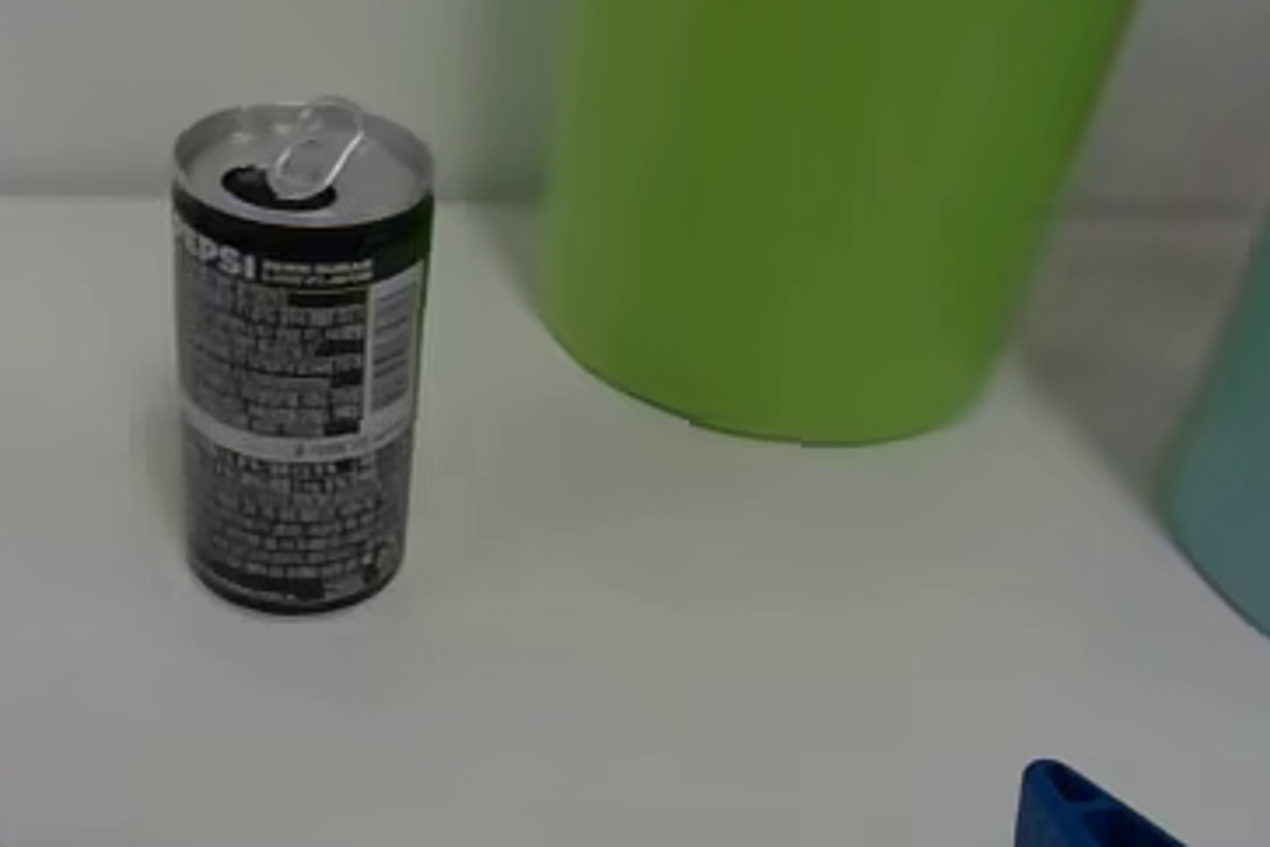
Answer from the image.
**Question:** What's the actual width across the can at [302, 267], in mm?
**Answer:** 49 mm.

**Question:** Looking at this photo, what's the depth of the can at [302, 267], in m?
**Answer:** 0.260 m.

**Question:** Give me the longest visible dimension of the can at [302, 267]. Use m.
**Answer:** 0.111 m.

